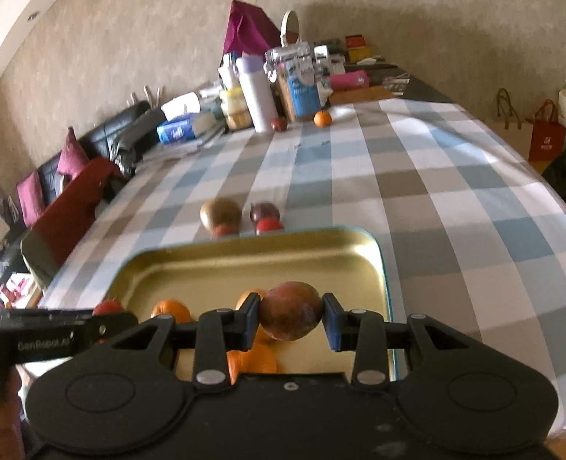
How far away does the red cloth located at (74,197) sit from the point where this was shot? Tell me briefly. It's about 58.7 centimeters away.
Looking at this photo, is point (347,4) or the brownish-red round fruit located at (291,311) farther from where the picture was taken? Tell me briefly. Point (347,4).
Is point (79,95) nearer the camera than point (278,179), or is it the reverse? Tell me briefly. It looks like point (278,179) is nearer.
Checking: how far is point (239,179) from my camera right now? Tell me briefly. About 47.7 centimeters.
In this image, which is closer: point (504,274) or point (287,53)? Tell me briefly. point (504,274)
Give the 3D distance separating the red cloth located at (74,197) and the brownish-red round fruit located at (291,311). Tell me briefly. Around 75.6 centimeters.
